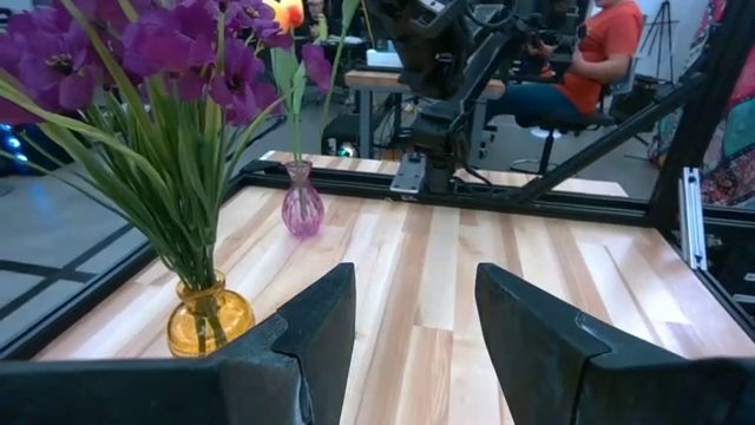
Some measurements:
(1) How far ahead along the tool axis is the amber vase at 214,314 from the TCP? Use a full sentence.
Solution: Looking down the gripper's axis, the fingertips are behind the amber vase at 214,314 by 147 mm.
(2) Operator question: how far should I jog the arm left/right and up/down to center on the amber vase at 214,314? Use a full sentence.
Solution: To aim the arm at the amber vase at 214,314, jog it 137 mm to the left and 112 mm down.
